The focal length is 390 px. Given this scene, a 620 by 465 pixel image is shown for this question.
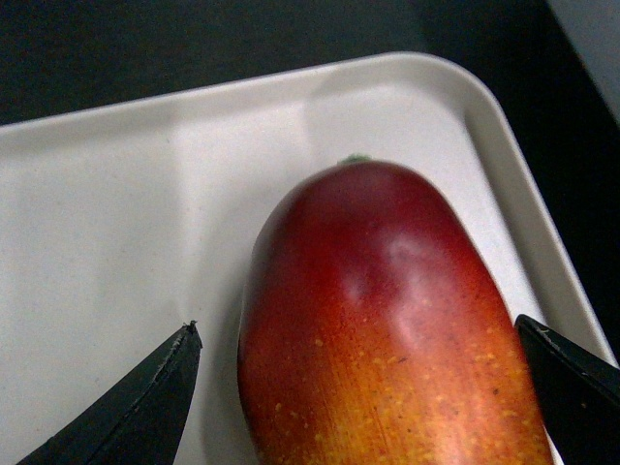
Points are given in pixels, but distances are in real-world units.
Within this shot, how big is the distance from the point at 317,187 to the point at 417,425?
0.05 meters

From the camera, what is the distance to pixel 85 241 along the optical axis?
0.13 m

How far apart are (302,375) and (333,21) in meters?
0.15

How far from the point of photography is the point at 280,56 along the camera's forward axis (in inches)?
6.16

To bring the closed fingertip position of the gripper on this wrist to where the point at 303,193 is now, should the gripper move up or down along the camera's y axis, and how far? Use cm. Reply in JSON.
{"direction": "up", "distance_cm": 3.4}

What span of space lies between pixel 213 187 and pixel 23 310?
71 mm

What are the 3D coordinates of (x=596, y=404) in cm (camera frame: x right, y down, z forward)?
(5.2, 3.1, 7.3)

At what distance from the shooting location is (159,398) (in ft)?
0.25

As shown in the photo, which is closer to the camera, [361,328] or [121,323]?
[361,328]

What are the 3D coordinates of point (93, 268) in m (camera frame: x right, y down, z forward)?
(-0.074, 0.009, 0.127)

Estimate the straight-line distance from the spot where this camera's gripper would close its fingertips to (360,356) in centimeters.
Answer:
3.1

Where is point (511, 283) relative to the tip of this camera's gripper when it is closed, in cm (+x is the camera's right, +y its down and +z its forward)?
(5.1, -0.9, 2.0)

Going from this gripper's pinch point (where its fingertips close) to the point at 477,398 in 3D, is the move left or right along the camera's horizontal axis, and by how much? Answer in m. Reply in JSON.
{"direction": "right", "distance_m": 0.019}

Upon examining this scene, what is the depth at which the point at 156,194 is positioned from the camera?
0.445 feet

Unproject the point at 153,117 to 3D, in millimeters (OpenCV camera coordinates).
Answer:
(-59, -44, 139)

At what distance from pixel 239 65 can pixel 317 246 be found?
0.357 feet

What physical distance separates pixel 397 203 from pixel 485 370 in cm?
3.7

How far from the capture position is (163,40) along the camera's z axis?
161mm

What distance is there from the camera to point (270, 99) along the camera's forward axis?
14.4 centimetres

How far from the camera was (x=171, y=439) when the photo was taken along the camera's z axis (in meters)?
0.08

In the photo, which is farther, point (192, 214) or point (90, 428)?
point (192, 214)

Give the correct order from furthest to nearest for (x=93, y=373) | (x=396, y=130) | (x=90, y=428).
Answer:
(x=396, y=130), (x=93, y=373), (x=90, y=428)

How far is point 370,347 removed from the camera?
7.0 cm

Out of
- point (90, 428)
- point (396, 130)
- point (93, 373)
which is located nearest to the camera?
point (90, 428)

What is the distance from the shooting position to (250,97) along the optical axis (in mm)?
142

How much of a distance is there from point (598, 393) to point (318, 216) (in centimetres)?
6.3

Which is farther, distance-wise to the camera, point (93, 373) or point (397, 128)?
point (397, 128)
